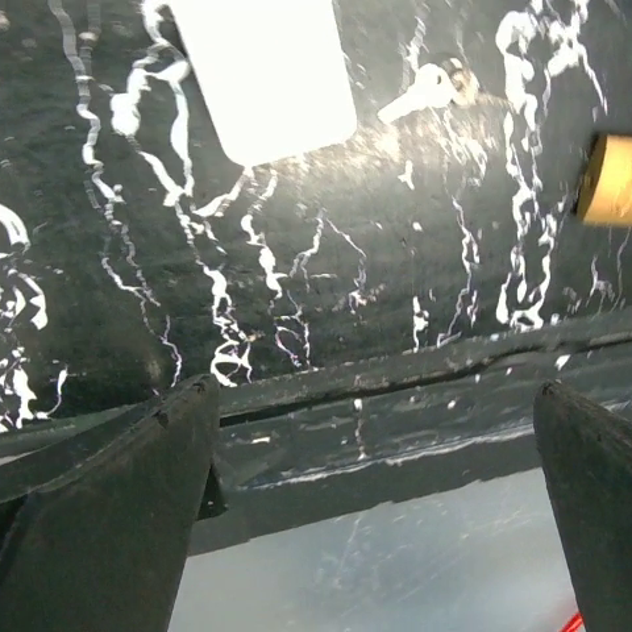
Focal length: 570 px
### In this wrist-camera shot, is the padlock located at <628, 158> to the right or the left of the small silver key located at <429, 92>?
Right.

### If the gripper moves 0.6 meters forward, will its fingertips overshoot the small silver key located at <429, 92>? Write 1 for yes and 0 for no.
1

